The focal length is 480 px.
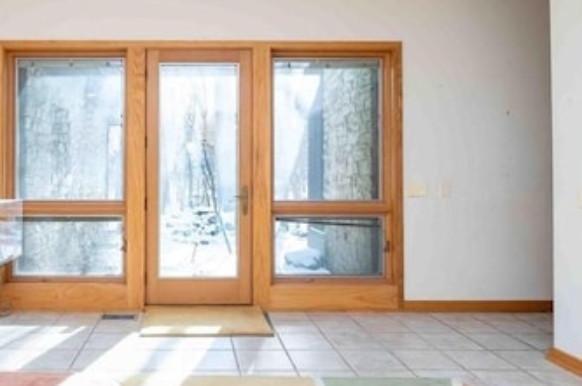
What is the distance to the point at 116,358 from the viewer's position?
2.59 m

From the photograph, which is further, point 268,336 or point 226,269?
point 226,269

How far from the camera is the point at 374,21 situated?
4.22m

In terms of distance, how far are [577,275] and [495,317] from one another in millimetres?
1218

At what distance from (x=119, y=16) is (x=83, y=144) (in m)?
1.08

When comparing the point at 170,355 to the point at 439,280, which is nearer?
the point at 170,355

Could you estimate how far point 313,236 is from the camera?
4158 mm

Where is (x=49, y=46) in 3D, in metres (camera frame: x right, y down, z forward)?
(-1.98, -1.21, 3.66)

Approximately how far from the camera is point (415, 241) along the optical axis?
4188 millimetres

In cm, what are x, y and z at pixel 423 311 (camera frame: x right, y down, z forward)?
(103, 98, 414)

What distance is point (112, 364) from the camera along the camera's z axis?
250 centimetres

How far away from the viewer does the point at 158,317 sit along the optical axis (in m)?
3.48

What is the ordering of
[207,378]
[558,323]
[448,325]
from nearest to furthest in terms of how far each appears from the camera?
[207,378] < [558,323] < [448,325]

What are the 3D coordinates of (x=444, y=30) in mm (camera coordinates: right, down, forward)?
(1188, -1312, 4336)

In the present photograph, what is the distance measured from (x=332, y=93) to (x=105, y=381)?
299 cm

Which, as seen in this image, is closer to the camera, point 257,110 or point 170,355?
point 170,355

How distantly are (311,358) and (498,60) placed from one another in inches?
118

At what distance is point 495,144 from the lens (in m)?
4.36

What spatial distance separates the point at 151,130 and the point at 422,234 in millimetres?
2396

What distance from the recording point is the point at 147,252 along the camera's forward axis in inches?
150

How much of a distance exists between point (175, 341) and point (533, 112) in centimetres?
343

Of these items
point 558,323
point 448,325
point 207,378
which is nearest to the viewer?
point 207,378

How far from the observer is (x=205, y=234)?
3.97 meters
